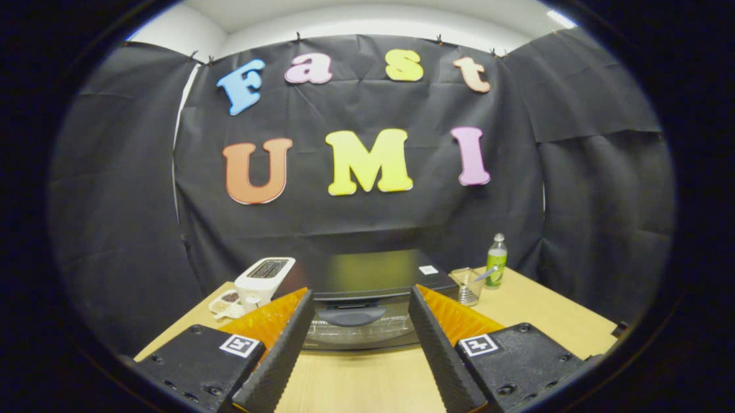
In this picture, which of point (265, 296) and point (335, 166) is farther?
point (335, 166)

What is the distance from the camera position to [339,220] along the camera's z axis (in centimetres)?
82.7

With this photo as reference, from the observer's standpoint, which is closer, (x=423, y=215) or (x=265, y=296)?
(x=265, y=296)

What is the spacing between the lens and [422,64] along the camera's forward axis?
2.832 ft

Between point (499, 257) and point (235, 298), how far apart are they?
789 mm

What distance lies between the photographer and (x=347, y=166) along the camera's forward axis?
0.845 m

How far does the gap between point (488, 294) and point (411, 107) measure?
0.913 m

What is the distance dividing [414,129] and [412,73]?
1.266ft

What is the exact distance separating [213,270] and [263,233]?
344 mm

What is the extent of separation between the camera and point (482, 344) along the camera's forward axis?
2.24 inches

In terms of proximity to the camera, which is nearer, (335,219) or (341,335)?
(341,335)

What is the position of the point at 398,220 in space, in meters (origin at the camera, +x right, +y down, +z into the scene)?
(0.124, 0.067, 0.846)

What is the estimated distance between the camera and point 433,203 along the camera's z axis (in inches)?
33.56

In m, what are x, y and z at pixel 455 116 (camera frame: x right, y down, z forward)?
(0.420, -0.496, 0.865)

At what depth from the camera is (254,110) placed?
2.560 ft

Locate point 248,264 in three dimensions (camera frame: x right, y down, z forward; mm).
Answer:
(-493, 276, 753)

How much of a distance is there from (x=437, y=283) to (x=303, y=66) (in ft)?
3.796

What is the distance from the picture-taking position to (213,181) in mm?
734

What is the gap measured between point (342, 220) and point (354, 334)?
1.826 feet

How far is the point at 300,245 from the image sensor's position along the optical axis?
80.0cm

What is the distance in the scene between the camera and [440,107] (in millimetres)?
864
